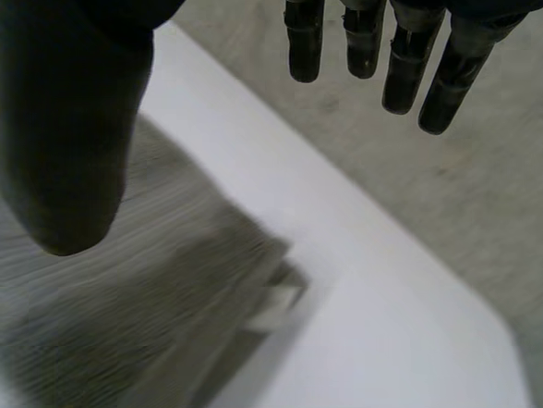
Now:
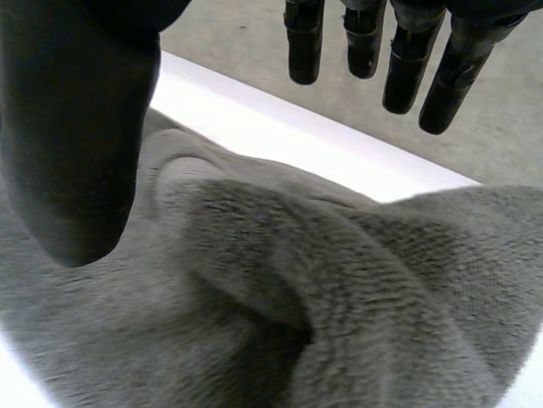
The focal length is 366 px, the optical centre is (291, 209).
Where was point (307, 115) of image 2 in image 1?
[203, 59]
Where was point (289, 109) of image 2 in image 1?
[184, 47]
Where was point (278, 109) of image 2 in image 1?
[170, 42]
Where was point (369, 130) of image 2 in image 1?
[262, 95]
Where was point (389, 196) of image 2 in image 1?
[237, 163]
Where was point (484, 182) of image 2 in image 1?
[349, 177]
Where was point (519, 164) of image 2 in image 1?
[381, 168]
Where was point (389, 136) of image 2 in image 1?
[278, 107]
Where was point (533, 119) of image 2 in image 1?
[402, 131]
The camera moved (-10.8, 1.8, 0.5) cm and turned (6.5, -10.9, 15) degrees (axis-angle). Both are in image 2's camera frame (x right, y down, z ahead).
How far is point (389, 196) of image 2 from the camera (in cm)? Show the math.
In image 1: (237, 163)
Lens distortion: small
Without the rotation = (237, 163) rotated by (-6.5, 10.9, -15) degrees = (302, 211)
Disparity in x = 302 − 389 = -87 px
Pixels from centre = 302 − 291 = 11 px
Depth = (focal length × move right − pixels from centre × move ahead) ÷ disparity = (366 × (-10.8) − 11 × 0.5) ÷ (-87) = (-3952.8 − 5.5) ÷ (-87) = -3958.3 ÷ (-87) = 45.5 cm
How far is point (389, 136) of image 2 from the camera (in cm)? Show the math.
In image 1: (278, 107)
Lens distortion: small
Without the rotation = (278, 107) rotated by (-6.5, 10.9, -15) degrees = (327, 147)
Disparity in x = 327 − 389 = -62 px
Pixels from centre = 327 − 291 = 36 px
Depth = (focal length × move right − pixels from centre × move ahead) ÷ disparity = (366 × (-10.8) − 36 × 0.5) ÷ (-62) = (-3952.8 − 18) ÷ (-62) = -3970.8 ÷ (-62) = 64.0 cm
